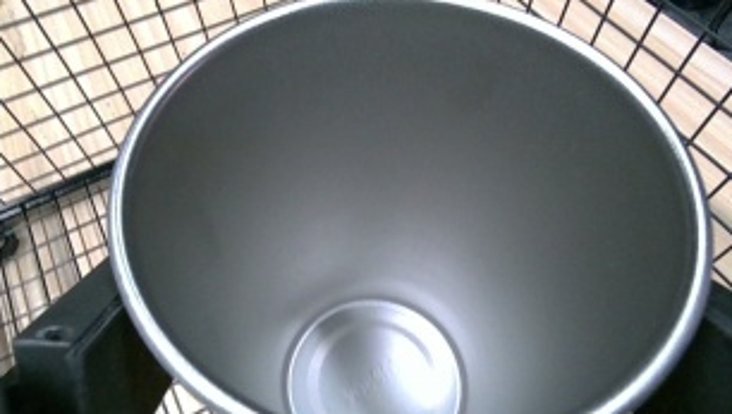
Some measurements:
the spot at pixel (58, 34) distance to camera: 277 mm
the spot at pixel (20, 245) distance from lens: 202 mm
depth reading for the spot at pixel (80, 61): 266 mm
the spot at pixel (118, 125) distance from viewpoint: 243 mm
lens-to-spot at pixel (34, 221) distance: 208 mm
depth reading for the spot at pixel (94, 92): 255 mm
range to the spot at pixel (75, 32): 279 mm
